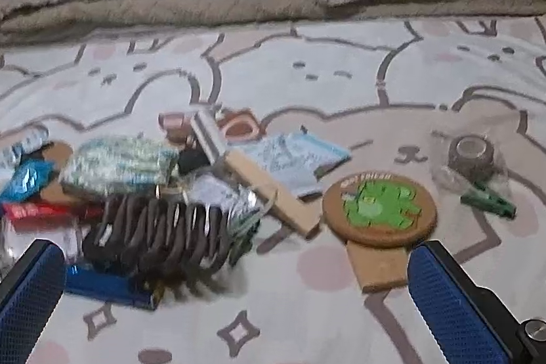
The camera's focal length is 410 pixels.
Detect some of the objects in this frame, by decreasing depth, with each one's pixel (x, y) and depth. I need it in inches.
1. tape roll: [472, 156]; 12.8 in
2. round green dinosaur coaster: [374, 208]; 12.2 in
3. green clip: [481, 197]; 11.7 in
4. dark brown coiled item: [138, 236]; 10.3 in

